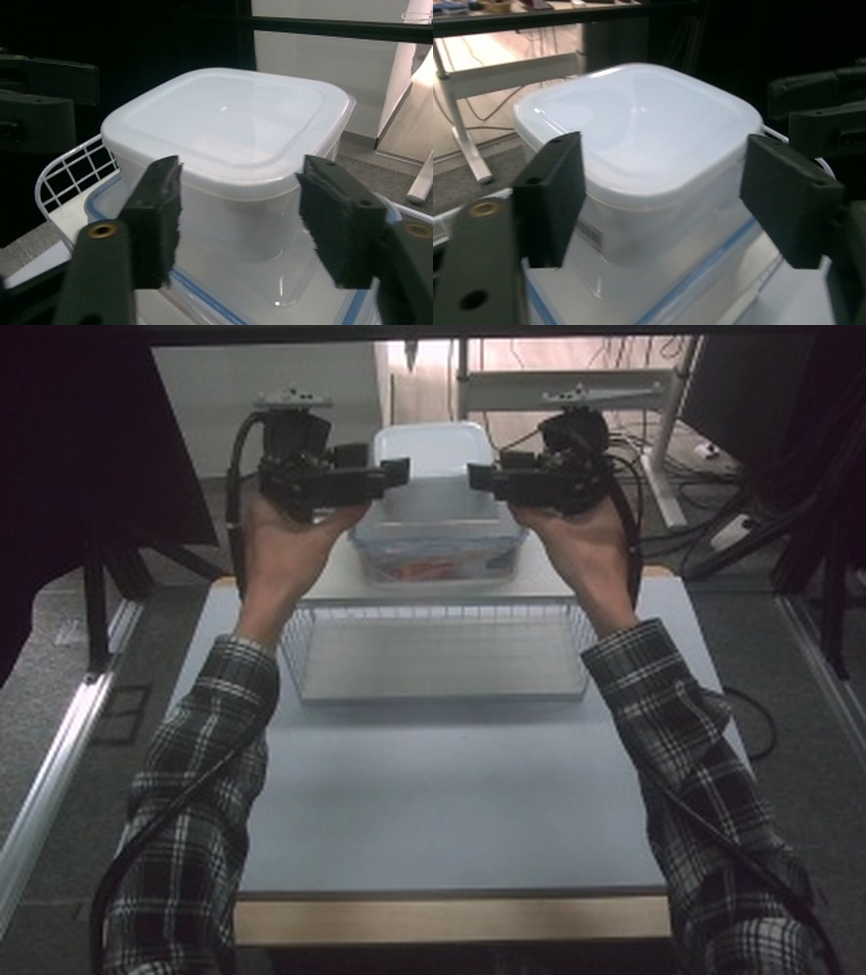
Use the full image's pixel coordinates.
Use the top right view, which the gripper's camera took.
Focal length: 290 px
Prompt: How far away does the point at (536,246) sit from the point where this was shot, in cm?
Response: 7.8 centimeters.

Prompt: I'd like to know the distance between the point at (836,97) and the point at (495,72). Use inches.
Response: 63.1 inches.

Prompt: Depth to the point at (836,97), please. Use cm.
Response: 17.6 centimeters.

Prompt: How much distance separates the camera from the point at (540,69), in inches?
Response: 62.8 inches.

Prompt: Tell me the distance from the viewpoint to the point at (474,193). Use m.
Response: 1.308 meters.

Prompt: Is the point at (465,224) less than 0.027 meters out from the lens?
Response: No.

